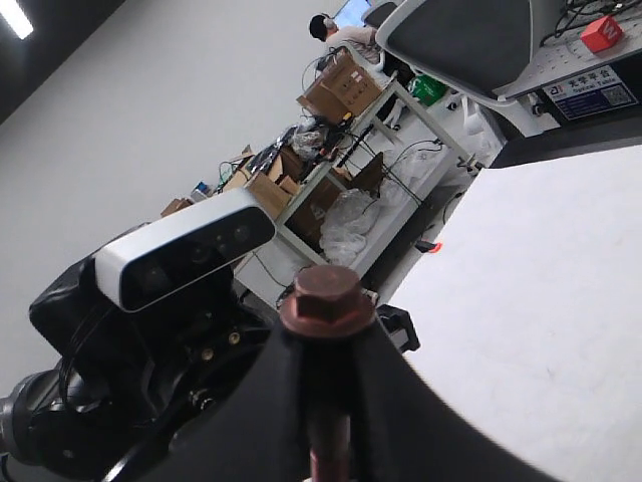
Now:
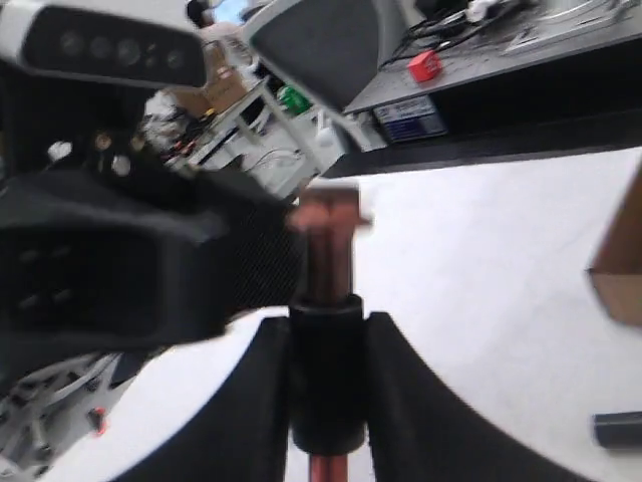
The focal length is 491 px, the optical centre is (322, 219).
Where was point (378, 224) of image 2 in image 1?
[568, 212]
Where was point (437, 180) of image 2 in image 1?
[639, 158]
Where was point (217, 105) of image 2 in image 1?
[354, 109]
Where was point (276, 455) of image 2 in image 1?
on the gripper
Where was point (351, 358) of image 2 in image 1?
moved
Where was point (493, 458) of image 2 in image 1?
on the gripper
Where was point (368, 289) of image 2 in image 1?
[573, 289]
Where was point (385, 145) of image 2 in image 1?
[559, 124]
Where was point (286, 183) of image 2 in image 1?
[430, 176]
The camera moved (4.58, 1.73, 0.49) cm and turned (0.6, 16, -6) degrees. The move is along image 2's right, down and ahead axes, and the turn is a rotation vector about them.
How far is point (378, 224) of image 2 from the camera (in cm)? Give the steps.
Match in image 1: (568, 212)
Lens distortion: small
With the camera's turn undone = (568, 212) rotated by (-0.6, -16, 6) degrees = (413, 234)
Disparity in x = 413 - 378 = 35 px
Pixels from centre = 413 - 322 = 91 px
Depth = (focal length * move right - pixels from centre * move ahead) / disparity = (491 * 4.58 - 91 * 0.49) / 35 = (2248.78 - 44.59) / 35 = 2204.19 / 35 = 63.0 cm
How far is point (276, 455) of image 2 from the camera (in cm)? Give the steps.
Match in image 1: it moves with the camera, so can't triangulate
Estimated depth ≈ 10.3 cm
